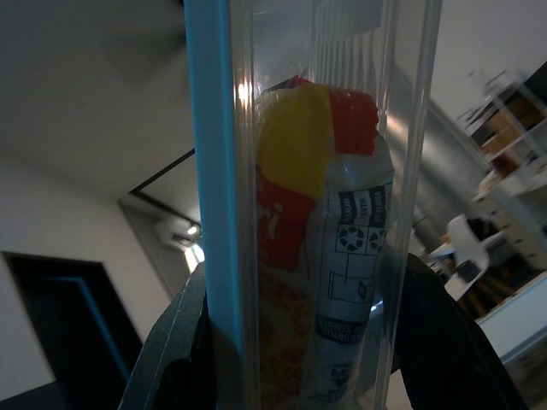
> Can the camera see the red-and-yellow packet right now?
yes
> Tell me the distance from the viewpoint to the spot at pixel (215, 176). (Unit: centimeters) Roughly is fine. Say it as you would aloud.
seven centimetres
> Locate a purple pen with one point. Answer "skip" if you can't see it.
skip
